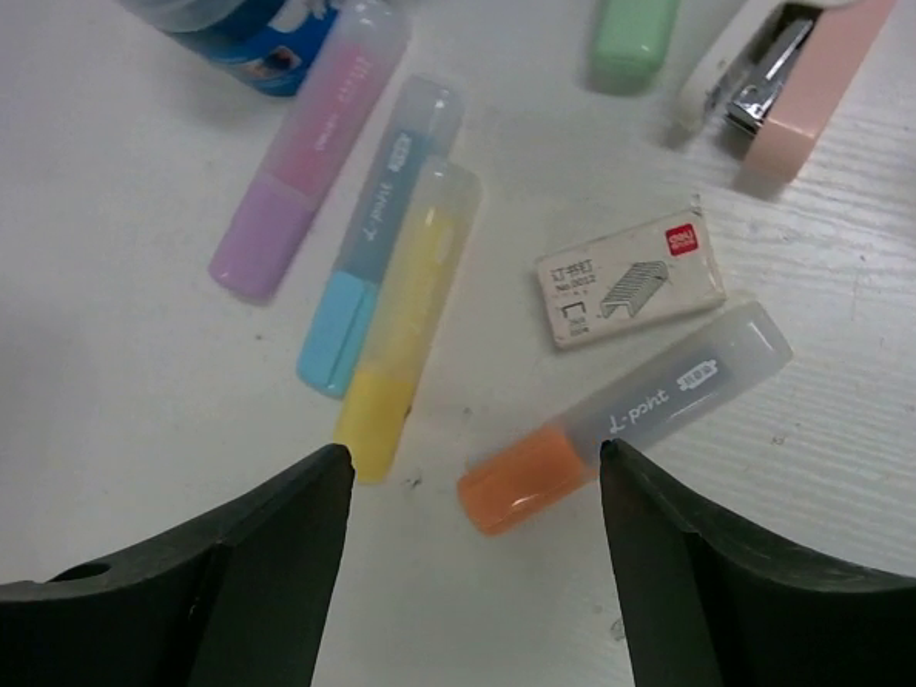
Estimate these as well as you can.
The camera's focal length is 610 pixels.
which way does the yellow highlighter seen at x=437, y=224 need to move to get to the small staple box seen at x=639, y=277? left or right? right
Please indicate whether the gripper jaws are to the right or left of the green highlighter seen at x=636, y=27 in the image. left
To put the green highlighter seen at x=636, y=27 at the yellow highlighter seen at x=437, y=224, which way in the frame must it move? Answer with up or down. down
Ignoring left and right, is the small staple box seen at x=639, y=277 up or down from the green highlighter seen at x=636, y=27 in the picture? down
